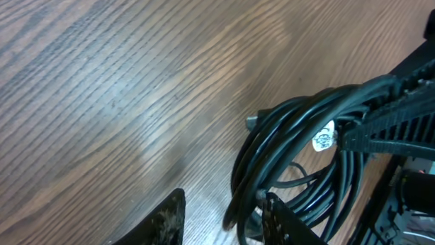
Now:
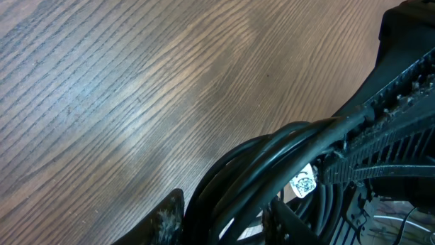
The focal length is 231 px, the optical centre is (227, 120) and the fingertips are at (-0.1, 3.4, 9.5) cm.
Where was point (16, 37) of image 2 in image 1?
[73, 34]
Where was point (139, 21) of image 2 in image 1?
[180, 21]
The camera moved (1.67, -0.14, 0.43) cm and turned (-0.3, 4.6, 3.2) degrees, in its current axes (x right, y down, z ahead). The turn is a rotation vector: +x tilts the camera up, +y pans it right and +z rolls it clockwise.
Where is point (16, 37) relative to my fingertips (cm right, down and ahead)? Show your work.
Match in image 1: (73, 34)
Lens distortion: small
With the camera's turn undone = (73, 34) rotated by (0.3, -4.6, -3.2) degrees = (39, 37)
Shift in x = 39 - 16 = 23 px
Pixels from centre = 39 - 227 = -188 px
Depth = (focal length * move right - pixels from centre * move ahead) / shift = (231 * 1.67 - (-188) * 0.43) / 23 = (385.77 - (-80.84)) / 23 = 466.61 / 23 = 20.3 cm
Right of the camera ≈ -18.8 cm
Down from the camera ≈ -7.4 cm
Offset = (right, down, depth) - fingertips = (-18.8, -7.4, 20.3) - (-0.1, 3.4, 9.5) = (-18.7, -10.8, 10.8) cm
Between the fingers? no
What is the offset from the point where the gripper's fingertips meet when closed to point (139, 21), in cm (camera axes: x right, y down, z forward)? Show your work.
Match in image 1: (180, 21)
Lens distortion: small
With the camera's turn undone = (180, 21) rotated by (0.3, -4.6, -3.2) degrees = (155, 21)
Shift in x = 155 - 139 = 16 px
Pixels from centre = 155 - 227 = -72 px
Depth = (focal length * move right - pixels from centre * move ahead) / shift = (231 * 1.67 - (-72) * 0.43) / 16 = (385.77 - (-30.96)) / 16 = 416.73 / 16 = 26.0 cm
Right of the camera ≈ -10.1 cm
Down from the camera ≈ -11.2 cm
Offset = (right, down, depth) - fingertips = (-10.1, -11.2, 26.0) - (-0.1, 3.4, 9.5) = (-10.0, -14.6, 16.5) cm
Between the fingers? no
